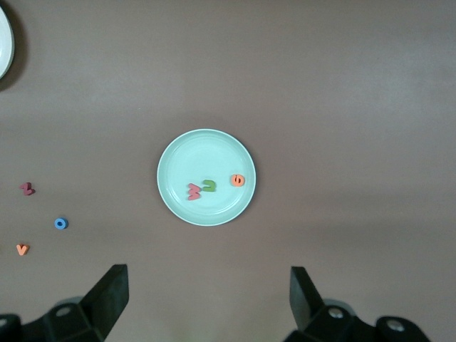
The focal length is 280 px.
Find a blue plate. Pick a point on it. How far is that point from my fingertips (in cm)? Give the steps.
Where the fingertips would meet: pixel (211, 272), depth ≈ 16.4 cm
Blue plate: pixel (200, 156), depth ≈ 56.6 cm
Ahead = object depth - fingertip depth = 56.6 - 16.4 = 40.2 cm
Right of the fingertips ≈ -4.9 cm
Down from the fingertips ≈ -9.2 cm
Straight-line distance = √(ahead² + right² + down²) = √(40.2² + (-4.9)² + (-9.2)²) = 41.5 cm
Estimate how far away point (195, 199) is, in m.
0.58
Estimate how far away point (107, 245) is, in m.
0.61
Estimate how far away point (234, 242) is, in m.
0.60
